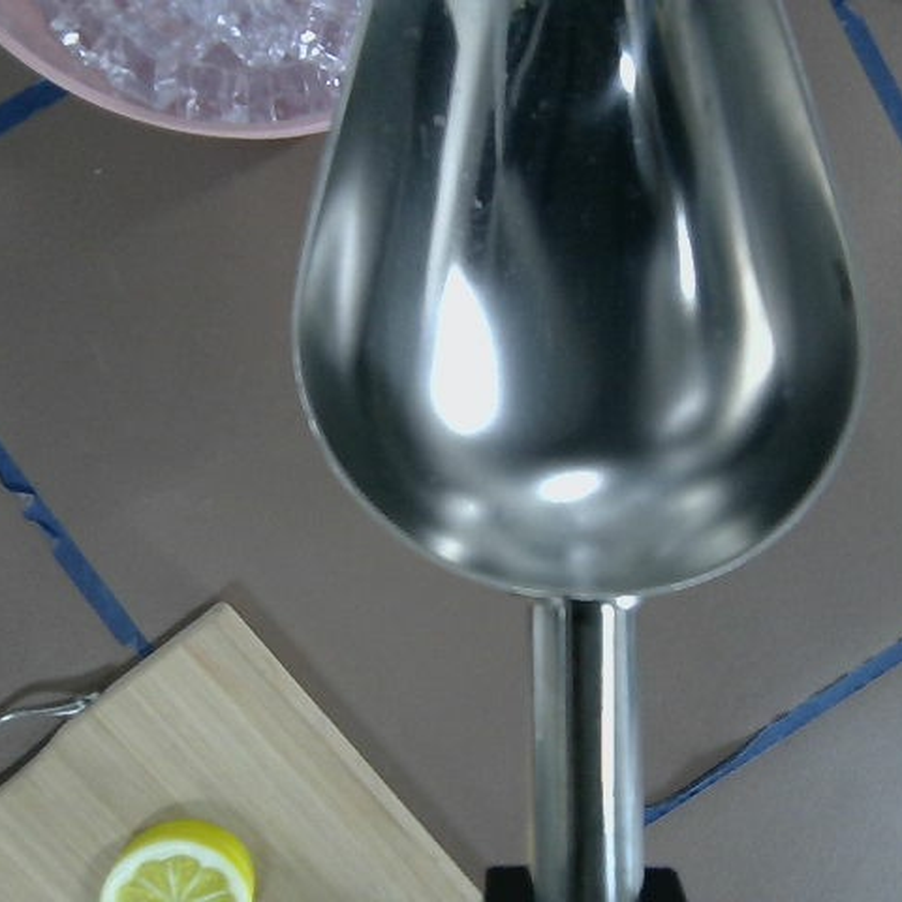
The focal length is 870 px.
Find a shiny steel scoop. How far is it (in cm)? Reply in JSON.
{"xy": [577, 356], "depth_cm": 11.4}
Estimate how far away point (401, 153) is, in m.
0.119
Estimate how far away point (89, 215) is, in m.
0.342
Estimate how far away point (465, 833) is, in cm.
39.3
